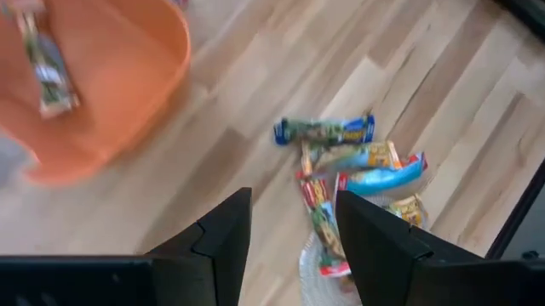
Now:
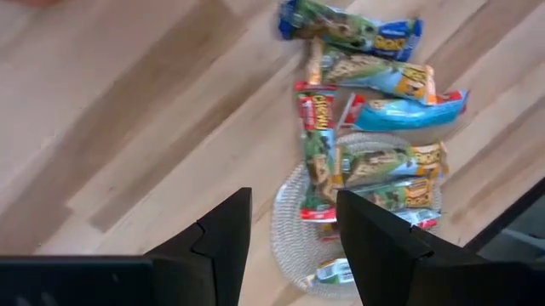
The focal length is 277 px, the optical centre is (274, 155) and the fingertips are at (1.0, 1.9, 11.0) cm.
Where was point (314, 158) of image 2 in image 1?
[320, 225]
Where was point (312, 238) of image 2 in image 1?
[336, 291]
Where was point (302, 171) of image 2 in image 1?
[314, 237]
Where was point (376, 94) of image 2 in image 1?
[355, 169]
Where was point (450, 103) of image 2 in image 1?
[412, 164]
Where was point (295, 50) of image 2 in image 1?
[291, 151]
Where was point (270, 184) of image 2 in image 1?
[293, 252]
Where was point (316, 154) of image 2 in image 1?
[321, 222]
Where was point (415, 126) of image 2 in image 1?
[392, 185]
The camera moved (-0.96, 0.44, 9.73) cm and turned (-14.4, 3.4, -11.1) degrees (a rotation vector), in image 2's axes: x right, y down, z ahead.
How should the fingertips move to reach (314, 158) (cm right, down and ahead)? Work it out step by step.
Match in image 1: (320, 225)
Lens distortion: small
Without the rotation = (320, 225) rotated by (14.4, -3.4, 11.1) degrees = (295, 160)
Disparity in x = 295 - 314 = -19 px
Pixels from centre = 295 - 274 = 21 px
Depth = (focal length * move right - pixels from centre * move ahead) / disparity = (277 * (-0.96) - 21 * 9.73) / (-19) = (-265.92 - 204.33) / (-19) = -470.25 / (-19) = 24.8 cm
Right of the camera = (x - centre x) * depth / focal length = (314 - 274) * 24.8 / 277 = 3.6 cm
Down from the camera = (y - centre y) * depth / focal length = (158 - 155) * 24.8 / 277 = 0.3 cm
From the fingertips = (right, down, depth) - fingertips = (3.6, 0.3, 24.8) - (1.0, 1.9, 11.0) = (2.6, -1.6, 13.8) cm
Would the fingertips close on that exact spot? no
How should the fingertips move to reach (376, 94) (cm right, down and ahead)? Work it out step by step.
Match in image 1: (355, 169)
Lens distortion: small
Without the rotation = (355, 169) rotated by (14.4, -3.4, 11.1) degrees = (341, 113)
Disparity in x = 341 - 376 = -35 px
Pixels from centre = 341 - 274 = 67 px
Depth = (focal length * move right - pixels from centre * move ahead) / disparity = (277 * (-0.96) - 67 * 9.73) / (-35) = (-265.92 - 651.91) / (-35) = -917.83 / (-35) = 26.2 cm
Right of the camera = (x - centre x) * depth / focal length = (376 - 274) * 26.2 / 277 = 9.6 cm
Down from the camera = (y - centre y) * depth / focal length = (94 - 155) * 26.2 / 277 = -5.8 cm
From the fingertips = (right, down, depth) - fingertips = (9.6, -5.8, 26.2) - (1.0, 1.9, 11.0) = (8.6, -7.7, 15.2) cm
Would the fingertips close on that exact spot? no
